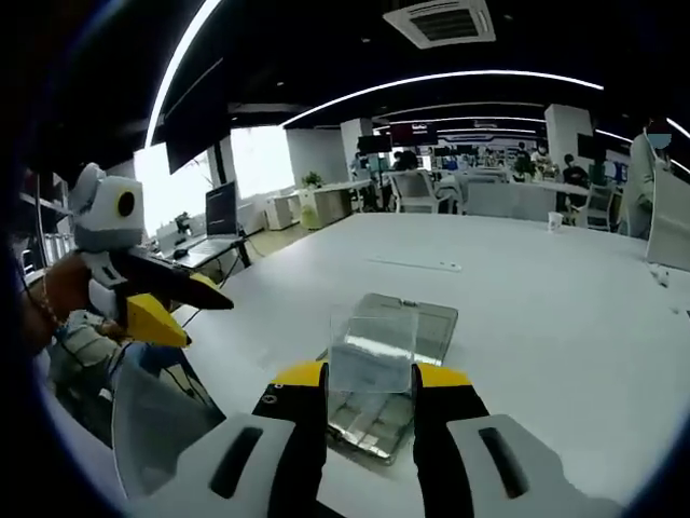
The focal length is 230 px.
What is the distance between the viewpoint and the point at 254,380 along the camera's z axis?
32.6 centimetres

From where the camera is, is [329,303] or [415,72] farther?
[415,72]

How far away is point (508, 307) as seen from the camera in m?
0.40

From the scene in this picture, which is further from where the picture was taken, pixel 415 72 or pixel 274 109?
pixel 274 109

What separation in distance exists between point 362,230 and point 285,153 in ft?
16.94

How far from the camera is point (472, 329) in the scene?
1.211 feet

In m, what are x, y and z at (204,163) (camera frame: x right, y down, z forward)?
(-3.209, -2.030, 3.466)

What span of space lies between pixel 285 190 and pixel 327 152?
1.84 m

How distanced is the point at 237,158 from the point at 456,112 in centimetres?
567.4

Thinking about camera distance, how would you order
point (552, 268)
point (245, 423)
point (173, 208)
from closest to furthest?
point (245, 423) → point (552, 268) → point (173, 208)

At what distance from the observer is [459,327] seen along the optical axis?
1.253 ft

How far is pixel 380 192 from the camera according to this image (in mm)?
4560

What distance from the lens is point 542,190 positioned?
0.85 meters

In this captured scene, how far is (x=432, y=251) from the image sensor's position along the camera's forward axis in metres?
0.72

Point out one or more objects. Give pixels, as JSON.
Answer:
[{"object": "small transparent divider", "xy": [372, 349]}]

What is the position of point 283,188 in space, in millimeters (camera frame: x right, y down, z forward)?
(-1958, -1857, 5178)

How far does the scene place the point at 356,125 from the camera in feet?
18.22

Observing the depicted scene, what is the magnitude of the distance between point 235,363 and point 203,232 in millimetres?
2639
